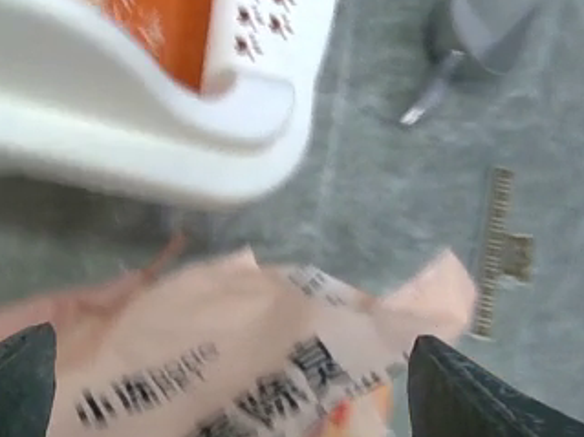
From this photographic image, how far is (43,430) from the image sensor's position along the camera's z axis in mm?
138

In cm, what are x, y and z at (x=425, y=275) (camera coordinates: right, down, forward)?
(6.9, 3.0, 37.8)

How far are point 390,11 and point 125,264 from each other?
0.998 feet

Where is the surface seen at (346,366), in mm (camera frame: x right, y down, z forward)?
(22, 61, 294)

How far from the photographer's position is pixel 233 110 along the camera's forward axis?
1.029ft

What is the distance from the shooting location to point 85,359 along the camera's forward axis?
10.82 inches

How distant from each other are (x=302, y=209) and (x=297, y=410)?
0.770 feet

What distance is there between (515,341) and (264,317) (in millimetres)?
338

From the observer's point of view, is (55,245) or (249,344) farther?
(55,245)

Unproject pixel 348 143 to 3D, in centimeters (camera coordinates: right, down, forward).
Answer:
(4.0, -5.3, 52.1)

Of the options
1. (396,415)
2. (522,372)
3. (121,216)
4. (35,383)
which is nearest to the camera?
(35,383)

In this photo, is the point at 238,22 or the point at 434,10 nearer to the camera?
the point at 238,22

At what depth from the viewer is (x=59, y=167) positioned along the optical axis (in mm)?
286

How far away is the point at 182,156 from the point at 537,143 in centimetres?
43.2

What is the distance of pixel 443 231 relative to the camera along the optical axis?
1.841ft

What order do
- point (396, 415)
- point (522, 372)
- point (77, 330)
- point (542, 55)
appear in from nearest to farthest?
point (77, 330) < point (396, 415) < point (522, 372) < point (542, 55)

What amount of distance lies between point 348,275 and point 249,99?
0.209 m

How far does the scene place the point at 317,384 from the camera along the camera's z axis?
279 mm

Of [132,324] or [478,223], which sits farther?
[478,223]

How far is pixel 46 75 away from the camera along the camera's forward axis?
0.270 m

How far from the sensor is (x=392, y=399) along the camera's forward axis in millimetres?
500

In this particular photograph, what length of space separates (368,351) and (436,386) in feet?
0.610

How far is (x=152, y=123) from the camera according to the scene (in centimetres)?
30.0
